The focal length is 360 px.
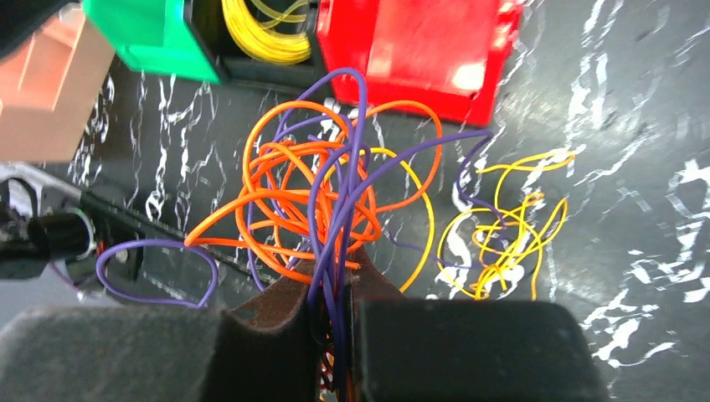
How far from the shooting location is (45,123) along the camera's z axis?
42.3 cm

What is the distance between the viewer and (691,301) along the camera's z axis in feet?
0.82

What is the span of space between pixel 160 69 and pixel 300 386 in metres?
0.39

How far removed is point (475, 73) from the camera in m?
0.28

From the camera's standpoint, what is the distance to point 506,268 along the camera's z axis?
0.29 meters

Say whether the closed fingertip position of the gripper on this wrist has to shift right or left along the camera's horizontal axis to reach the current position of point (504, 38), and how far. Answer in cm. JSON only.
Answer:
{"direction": "right", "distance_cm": 9.2}

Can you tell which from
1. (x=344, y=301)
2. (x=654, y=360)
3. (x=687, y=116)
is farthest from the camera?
(x=654, y=360)

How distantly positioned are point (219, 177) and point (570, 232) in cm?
33.5

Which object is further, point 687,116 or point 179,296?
point 179,296

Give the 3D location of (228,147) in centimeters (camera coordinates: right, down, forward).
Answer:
(-13.4, -6.0, 38.1)

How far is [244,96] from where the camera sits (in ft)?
1.20

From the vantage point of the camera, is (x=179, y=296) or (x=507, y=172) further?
(x=179, y=296)

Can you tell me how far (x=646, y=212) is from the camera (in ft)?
0.82

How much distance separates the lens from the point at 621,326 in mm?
266

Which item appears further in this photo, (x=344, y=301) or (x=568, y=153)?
(x=568, y=153)

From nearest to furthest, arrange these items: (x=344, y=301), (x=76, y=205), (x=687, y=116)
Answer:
(x=344, y=301), (x=687, y=116), (x=76, y=205)

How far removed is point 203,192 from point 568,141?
14.01 inches

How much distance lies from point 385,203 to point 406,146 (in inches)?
2.09

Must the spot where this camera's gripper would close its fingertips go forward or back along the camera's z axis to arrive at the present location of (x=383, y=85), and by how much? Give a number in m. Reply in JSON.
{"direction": "forward", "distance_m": 0.114}

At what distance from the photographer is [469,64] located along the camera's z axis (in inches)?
11.02

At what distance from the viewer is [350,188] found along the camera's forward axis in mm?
105

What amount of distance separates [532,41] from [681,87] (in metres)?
0.10

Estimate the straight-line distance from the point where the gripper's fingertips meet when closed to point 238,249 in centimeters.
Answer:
27.6

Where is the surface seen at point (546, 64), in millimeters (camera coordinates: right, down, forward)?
(139, -103, 263)

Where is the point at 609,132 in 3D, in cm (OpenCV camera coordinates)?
(17.9, -5.1, 25.4)

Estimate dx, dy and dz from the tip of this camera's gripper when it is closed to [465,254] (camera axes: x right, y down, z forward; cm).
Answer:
(10.0, 2.4, 15.3)

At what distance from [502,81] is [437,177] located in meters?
0.09
